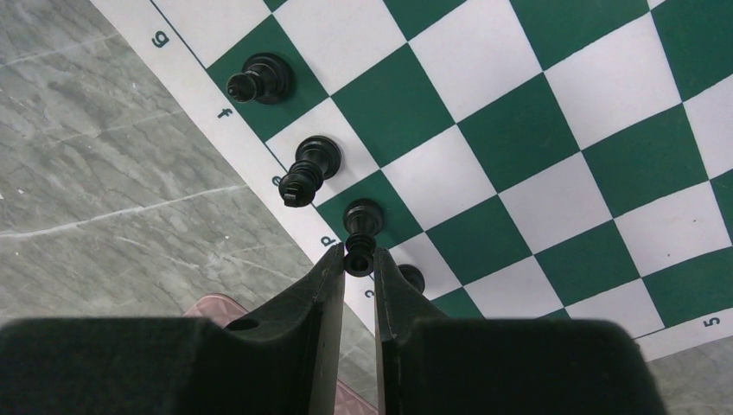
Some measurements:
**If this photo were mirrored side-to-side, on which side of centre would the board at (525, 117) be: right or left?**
left

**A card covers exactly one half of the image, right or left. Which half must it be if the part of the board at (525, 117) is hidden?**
right

